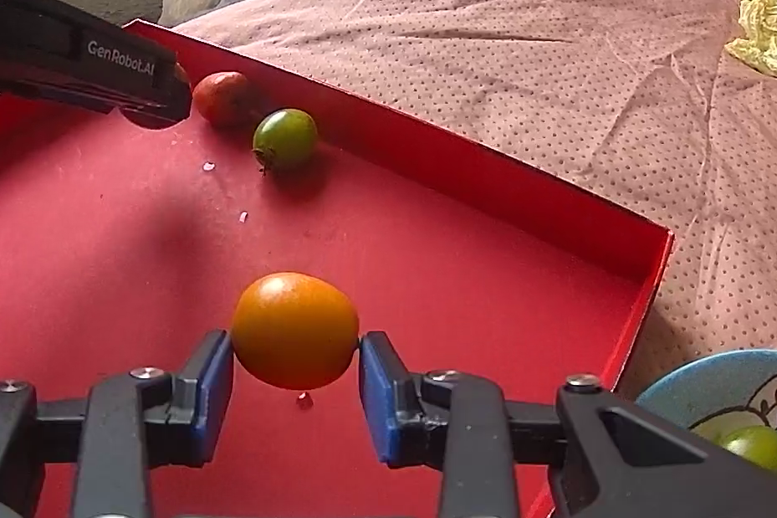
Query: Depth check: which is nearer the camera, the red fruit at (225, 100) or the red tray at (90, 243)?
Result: The red tray.
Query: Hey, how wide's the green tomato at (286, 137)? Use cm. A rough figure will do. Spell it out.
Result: Three centimetres.
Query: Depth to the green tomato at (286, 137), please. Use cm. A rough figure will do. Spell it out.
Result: Thirty centimetres.
